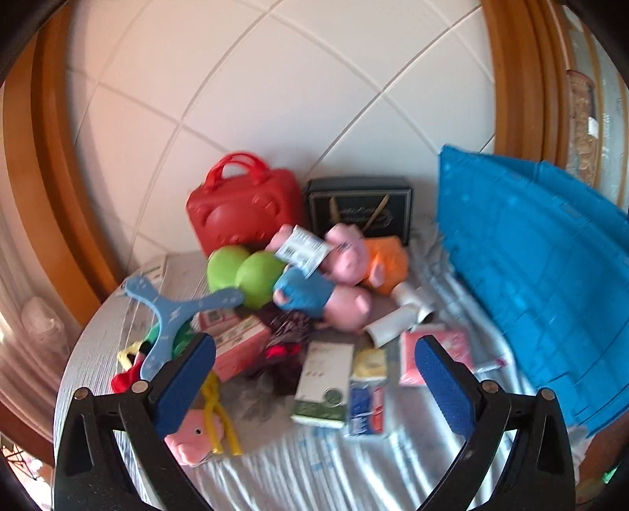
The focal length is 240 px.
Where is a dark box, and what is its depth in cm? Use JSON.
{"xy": [360, 208], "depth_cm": 59.7}
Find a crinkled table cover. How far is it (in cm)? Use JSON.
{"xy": [315, 464], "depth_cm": 25.3}
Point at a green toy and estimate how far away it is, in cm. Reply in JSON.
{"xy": [248, 275], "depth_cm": 46.9}
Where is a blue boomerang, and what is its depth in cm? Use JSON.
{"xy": [173, 315], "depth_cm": 36.7}
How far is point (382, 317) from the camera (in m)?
0.417
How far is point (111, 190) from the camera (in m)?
0.585
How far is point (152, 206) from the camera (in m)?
0.655
